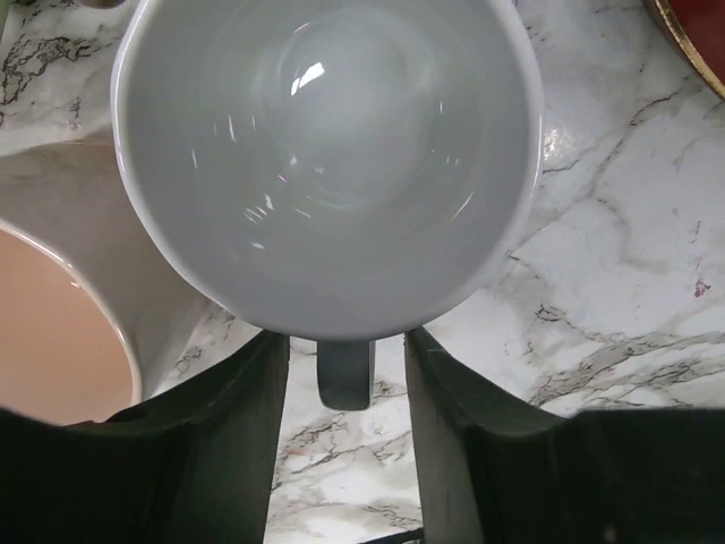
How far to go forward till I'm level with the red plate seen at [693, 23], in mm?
78mm
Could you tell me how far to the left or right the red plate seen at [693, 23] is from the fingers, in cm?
Right 11.6cm
